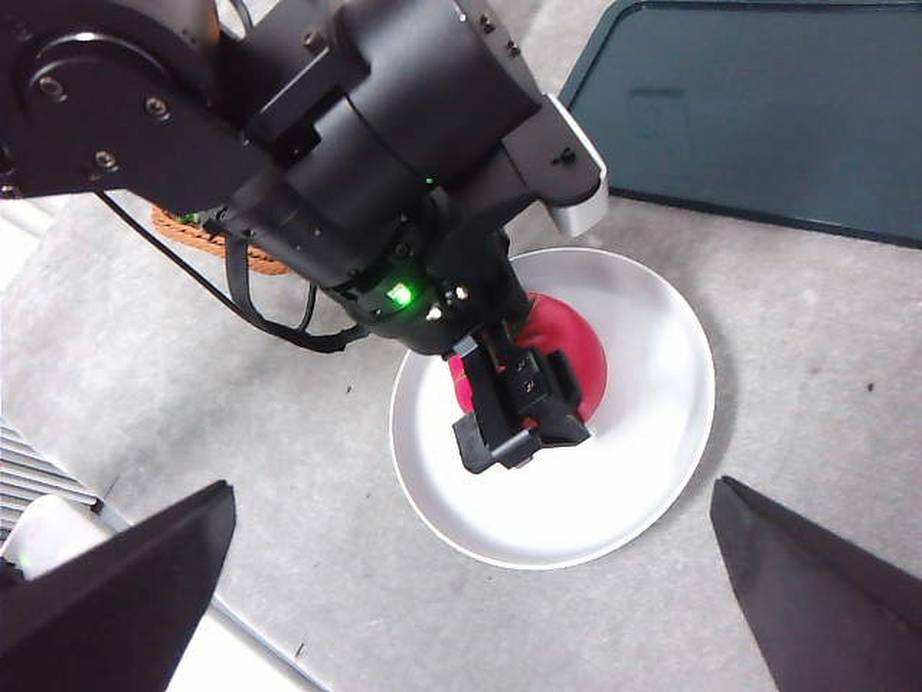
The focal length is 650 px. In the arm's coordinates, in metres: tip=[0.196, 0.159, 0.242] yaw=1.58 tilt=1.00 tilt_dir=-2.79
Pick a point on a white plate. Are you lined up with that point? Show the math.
White plate: at (568, 508)
Where the gripper would land, going straight down: (700, 640)
Error right in the image ≈ -0.053 m
Error up in the image ≈ 0.063 m
Image right, in the arm's axes = (cos(yaw), sin(yaw)) = (cos(1.58), sin(1.58)) = (-0.009, 1.000)
Image up, in the arm's axes = (-sin(yaw), cos(yaw)) = (-1.000, -0.009)
Move = error right × image right + error up × image up = -0.053 × (-0.009, 1.000) + 0.063 × (-1.000, -0.009) = (-0.063, -0.054) m
Goal = tip + move = (0.196, 0.159) + (-0.063, -0.054) = (0.133, 0.105) m
Length of the move = √((-0.063)² + (-0.054)²) = 0.083 m
Lined up (within 0.02 m)? 0.083 ≥ 0.02, so no
